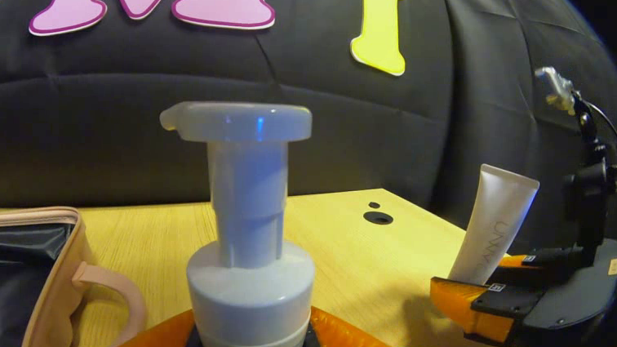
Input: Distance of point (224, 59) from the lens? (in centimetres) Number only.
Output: 32.2
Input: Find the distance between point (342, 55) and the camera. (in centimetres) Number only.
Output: 41.1
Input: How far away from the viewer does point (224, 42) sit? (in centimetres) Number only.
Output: 31.1
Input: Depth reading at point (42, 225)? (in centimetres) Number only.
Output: 17.3
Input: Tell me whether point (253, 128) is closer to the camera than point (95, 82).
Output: Yes.
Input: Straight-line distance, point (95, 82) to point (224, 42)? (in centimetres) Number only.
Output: 19.0
